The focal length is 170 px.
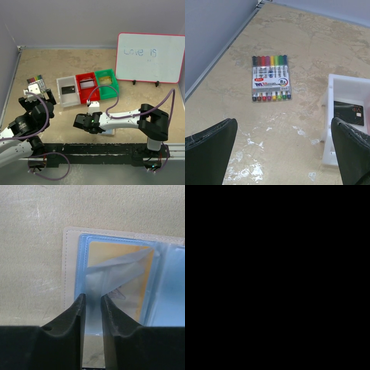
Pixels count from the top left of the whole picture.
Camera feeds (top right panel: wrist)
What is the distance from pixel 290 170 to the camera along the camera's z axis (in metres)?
0.330

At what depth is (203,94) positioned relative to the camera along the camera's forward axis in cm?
43.2

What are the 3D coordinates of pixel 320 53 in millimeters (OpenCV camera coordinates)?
(132, -120, 498)

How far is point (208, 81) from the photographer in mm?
453

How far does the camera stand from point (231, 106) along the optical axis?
1.345 ft

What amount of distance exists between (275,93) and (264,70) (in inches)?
3.06

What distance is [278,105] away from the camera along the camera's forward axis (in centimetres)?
40.7

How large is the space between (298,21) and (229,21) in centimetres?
23.2

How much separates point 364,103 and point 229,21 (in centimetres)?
49.1

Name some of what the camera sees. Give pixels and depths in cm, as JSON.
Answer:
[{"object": "white bin", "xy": [353, 78], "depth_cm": 34.8}, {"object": "marker pack", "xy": [270, 79], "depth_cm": 43.4}, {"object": "black card", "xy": [348, 112], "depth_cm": 38.3}]

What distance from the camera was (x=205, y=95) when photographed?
1.409 feet

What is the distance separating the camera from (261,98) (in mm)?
412

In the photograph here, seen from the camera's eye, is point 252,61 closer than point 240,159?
No

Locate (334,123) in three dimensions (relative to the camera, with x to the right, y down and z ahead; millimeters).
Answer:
(47, 26, 134)

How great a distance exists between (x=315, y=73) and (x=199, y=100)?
309 millimetres

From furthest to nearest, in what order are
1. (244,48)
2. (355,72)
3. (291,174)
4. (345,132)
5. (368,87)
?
(244,48) > (355,72) > (368,87) > (291,174) > (345,132)

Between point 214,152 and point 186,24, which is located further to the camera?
point 186,24

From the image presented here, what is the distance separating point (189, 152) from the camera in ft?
0.270
